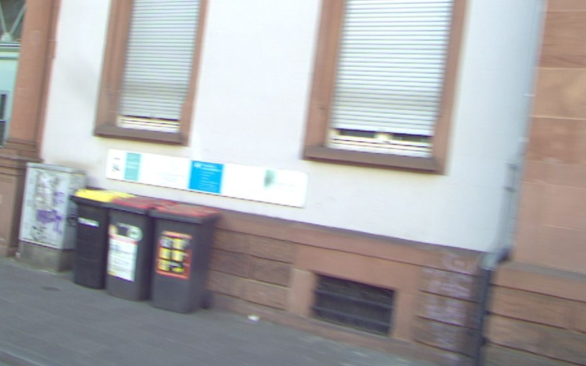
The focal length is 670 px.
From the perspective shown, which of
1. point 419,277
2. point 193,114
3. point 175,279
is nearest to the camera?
point 419,277

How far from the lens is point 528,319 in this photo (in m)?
5.39

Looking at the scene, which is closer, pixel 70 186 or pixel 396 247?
pixel 396 247

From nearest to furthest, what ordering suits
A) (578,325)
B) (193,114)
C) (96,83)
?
(578,325)
(193,114)
(96,83)

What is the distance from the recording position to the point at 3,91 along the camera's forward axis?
31.4 ft

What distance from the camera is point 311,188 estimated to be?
22.9ft

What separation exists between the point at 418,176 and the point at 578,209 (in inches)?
61.1

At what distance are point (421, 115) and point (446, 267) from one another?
1494 mm

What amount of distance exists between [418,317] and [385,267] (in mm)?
537

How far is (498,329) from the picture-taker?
5449 millimetres

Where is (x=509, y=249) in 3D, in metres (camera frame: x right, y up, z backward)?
(1.86, -0.56, -5.92)

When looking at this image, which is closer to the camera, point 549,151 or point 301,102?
point 549,151

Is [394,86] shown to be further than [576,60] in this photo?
Yes

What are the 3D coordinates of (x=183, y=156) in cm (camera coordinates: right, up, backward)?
(-128, 30, -772)

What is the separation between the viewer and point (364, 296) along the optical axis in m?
6.74

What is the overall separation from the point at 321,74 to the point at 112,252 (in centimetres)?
290

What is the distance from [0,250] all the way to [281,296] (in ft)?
13.3

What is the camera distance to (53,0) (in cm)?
881

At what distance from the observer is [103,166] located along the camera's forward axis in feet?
27.3

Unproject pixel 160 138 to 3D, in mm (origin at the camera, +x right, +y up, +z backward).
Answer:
(-1571, 508, -7779)

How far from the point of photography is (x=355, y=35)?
7065 mm

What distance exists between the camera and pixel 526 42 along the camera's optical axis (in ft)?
20.0

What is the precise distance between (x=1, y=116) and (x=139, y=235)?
5537 mm
